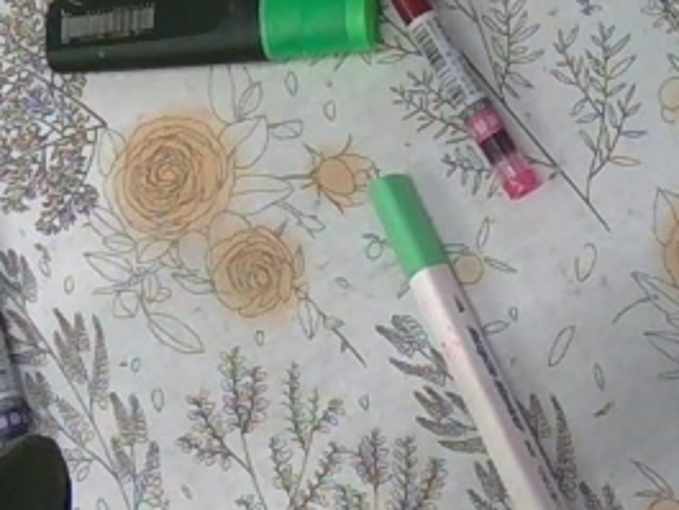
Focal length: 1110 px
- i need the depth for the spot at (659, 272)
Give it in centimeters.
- 30.7 centimeters
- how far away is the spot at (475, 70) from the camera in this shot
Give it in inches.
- 13.0 inches
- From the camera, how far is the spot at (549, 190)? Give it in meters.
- 0.319 meters
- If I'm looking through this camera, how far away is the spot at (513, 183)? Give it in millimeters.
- 314 millimeters
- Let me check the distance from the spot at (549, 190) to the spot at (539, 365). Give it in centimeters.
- 5.0 centimeters
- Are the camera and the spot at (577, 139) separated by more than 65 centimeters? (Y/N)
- N
